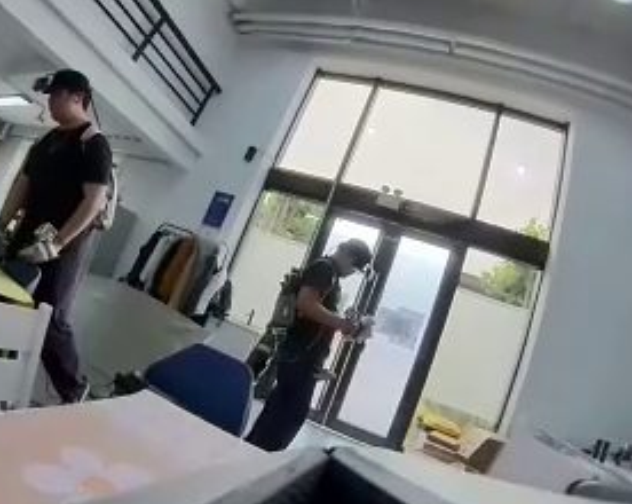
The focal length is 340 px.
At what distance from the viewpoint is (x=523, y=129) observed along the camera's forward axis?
13.103ft

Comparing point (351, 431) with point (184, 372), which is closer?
point (184, 372)

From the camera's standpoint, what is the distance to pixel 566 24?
11.793ft

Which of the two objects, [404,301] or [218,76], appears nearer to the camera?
[404,301]

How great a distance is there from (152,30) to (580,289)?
5469 millimetres

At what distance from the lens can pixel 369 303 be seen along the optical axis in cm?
377.5

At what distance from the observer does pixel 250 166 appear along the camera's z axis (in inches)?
169.68

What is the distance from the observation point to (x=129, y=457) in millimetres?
474

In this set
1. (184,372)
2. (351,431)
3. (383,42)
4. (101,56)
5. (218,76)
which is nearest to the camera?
(184,372)

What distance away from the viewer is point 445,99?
14.322 feet

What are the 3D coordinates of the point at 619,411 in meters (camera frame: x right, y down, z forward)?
(3.073, 1.566, 2.579)

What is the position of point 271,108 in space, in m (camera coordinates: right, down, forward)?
(-0.607, -1.943, 4.540)

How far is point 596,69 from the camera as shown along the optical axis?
3.40 meters

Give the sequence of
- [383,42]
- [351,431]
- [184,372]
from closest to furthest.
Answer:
[184,372] < [351,431] < [383,42]

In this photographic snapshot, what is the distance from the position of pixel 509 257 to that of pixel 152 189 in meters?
4.61

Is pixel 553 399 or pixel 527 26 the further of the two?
pixel 527 26

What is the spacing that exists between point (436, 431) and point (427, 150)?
3263 mm

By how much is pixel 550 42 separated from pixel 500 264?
9.991 feet

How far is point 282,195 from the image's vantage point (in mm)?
4430

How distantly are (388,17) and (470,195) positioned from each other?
8.771 ft

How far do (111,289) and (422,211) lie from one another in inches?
134.01

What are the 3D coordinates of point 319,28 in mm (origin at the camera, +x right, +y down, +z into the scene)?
(29, -3068, 4356)

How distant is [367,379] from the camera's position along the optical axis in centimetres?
355.1
